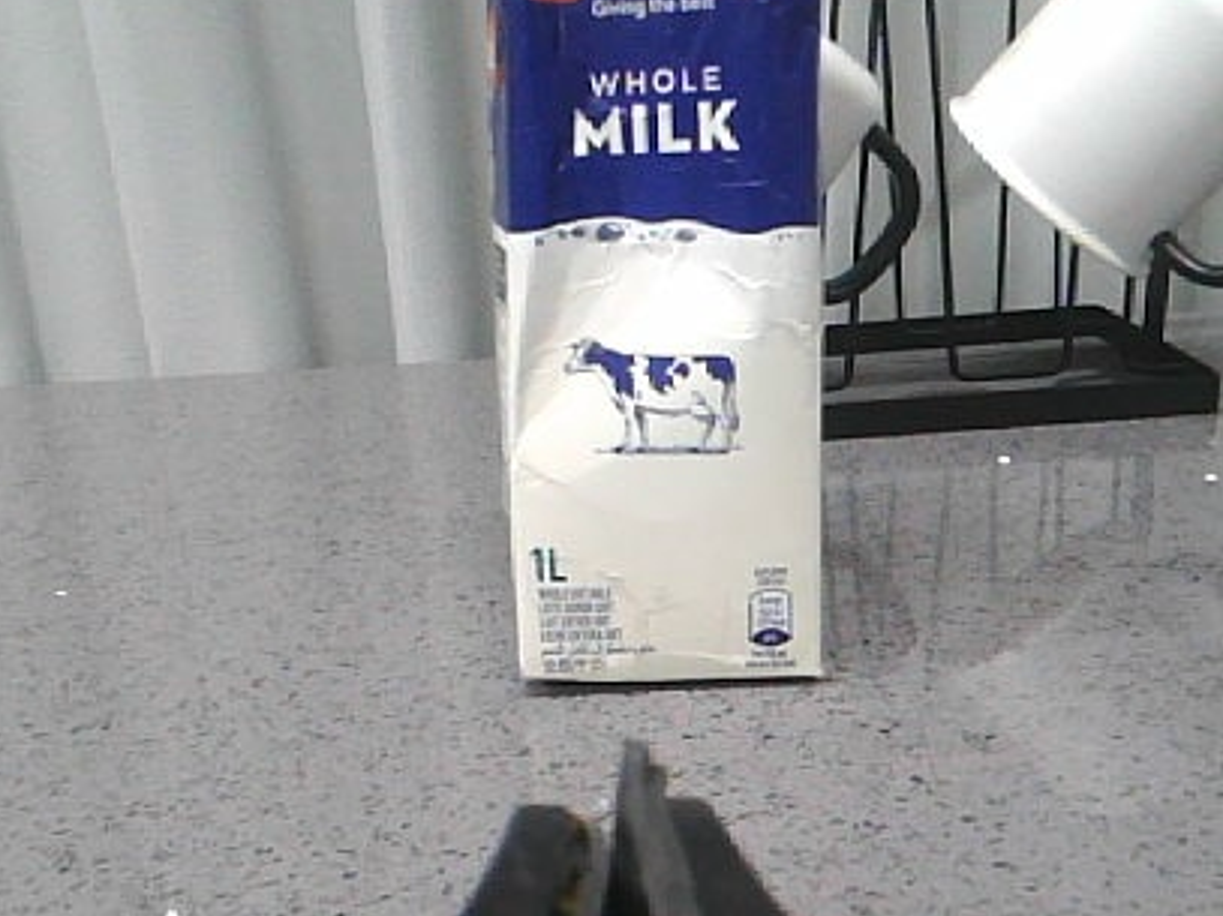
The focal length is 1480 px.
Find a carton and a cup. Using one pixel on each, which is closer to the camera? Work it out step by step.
Carton: pixel (650, 31), depth ≈ 30.9 cm
Cup: pixel (1152, 76), depth ≈ 48.1 cm
Depths: 30.9 < 48.1
Answer: carton
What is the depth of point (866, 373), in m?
0.619
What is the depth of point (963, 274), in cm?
67.4
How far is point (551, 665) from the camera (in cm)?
35.9
